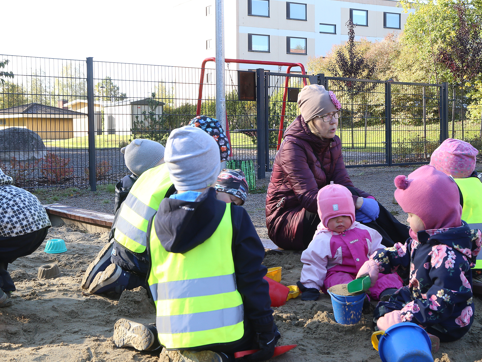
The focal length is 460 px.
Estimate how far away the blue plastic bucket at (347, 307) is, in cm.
255.1
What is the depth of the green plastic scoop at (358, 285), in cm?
252.7
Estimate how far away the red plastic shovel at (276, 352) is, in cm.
215.0
